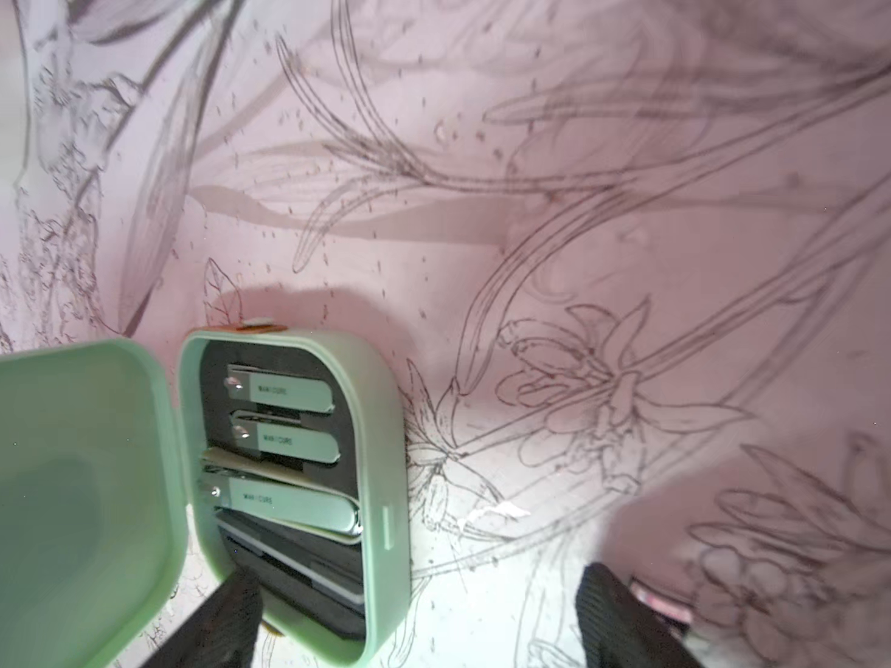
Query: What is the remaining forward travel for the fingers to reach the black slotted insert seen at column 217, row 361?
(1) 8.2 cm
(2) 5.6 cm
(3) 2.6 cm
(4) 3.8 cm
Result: (1)
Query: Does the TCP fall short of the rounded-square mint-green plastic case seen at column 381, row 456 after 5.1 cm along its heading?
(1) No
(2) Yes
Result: (1)
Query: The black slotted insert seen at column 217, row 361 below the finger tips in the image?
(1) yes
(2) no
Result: (2)
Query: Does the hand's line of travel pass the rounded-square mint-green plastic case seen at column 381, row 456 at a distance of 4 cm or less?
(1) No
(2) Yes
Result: (2)
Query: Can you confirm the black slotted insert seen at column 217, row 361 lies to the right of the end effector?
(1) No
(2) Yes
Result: (1)
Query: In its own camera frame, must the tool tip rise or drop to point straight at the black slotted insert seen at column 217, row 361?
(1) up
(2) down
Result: (1)
